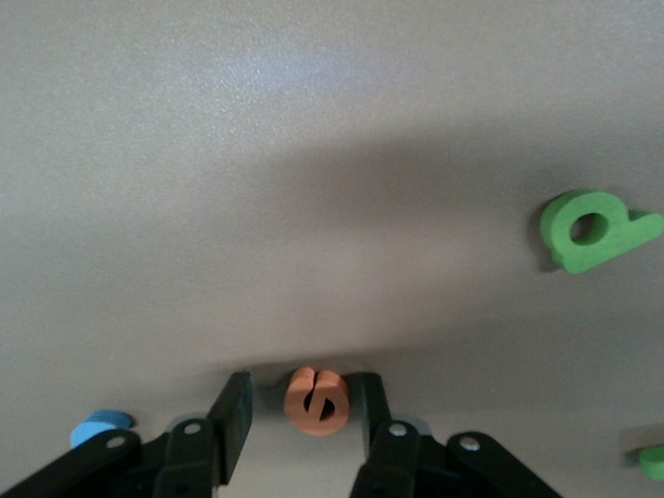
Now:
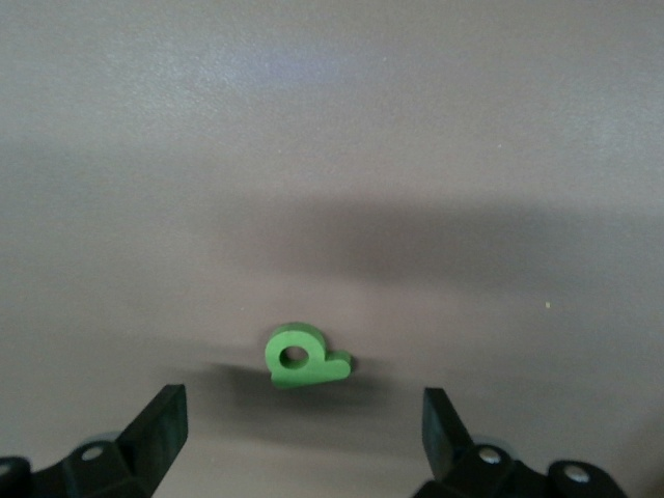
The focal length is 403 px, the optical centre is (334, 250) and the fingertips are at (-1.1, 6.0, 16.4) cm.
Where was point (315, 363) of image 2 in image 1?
[618, 228]
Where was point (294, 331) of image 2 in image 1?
[584, 195]
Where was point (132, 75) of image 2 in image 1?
out of view
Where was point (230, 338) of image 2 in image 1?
[488, 231]
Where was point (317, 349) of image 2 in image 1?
[618, 209]
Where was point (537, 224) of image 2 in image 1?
out of view
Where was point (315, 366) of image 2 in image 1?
[618, 231]
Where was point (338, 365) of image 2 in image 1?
[647, 222]
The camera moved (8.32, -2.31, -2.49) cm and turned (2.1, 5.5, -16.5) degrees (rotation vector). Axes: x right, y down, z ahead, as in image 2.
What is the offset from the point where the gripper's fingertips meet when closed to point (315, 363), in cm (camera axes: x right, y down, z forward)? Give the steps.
Match in image 1: (618, 228)
Lens distortion: small
With the camera's turn undone = (618, 228) rotated by (-2.1, -5.5, 16.5) degrees = (558, 315)
Shift in x = 558 - 315 = 243 px
Pixels from centre = 558 - 334 = 224 px
Depth = (focal length * move right - pixels from centre * move ahead) / shift = (403 * 8.32 - 224 * (-2.49)) / 243 = (3352.96 - (-557.76)) / 243 = 3910.72 / 243 = 16.1 cm
Right of the camera = (x - centre x) * depth / focal length = (315 - 334) * 16.1 / 403 = -0.8 cm
Down from the camera = (y - centre y) * depth / focal length = (363 - 250) * 16.1 / 403 = 4.5 cm
Offset = (right, down, depth) - fingertips = (-0.8, 4.5, 16.1) - (-1.1, 6.0, 16.4) = (0.3, -1.5, -0.3) cm
Between the fingers? maybe
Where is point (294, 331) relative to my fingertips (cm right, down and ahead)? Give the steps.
Match in image 1: (584, 195)
Lens distortion: small
With the camera's turn undone = (584, 195) rotated by (-2.1, -5.5, 16.5) degrees = (536, 276)
Shift in x = 536 - 294 = 242 px
Pixels from centre = 536 - 334 = 202 px
Depth = (focal length * move right - pixels from centre * move ahead) / shift = (403 * 8.32 - 202 * (-2.49)) / 242 = (3352.96 - (-502.98)) / 242 = 3855.94 / 242 = 15.9 cm
Right of the camera = (x - centre x) * depth / focal length = (294 - 334) * 15.9 / 403 = -1.6 cm
Down from the camera = (y - centre y) * depth / focal length = (331 - 250) * 15.9 / 403 = 3.2 cm
Offset = (right, down, depth) - fingertips = (-1.6, 3.2, 15.9) - (-1.1, 6.0, 16.4) = (-0.5, -2.8, -0.5) cm
Between the fingers? no
